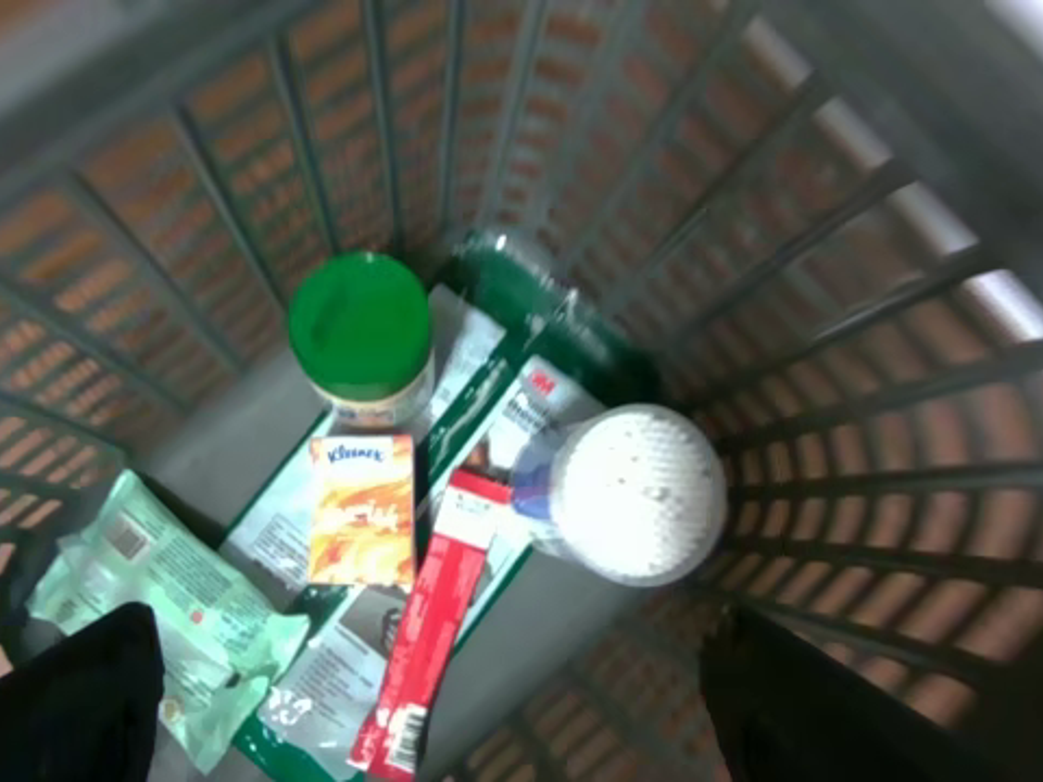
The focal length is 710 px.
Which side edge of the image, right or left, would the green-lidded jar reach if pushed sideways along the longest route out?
right
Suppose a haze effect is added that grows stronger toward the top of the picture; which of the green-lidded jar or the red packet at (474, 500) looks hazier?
the green-lidded jar
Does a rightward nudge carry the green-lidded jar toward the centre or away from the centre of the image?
toward the centre
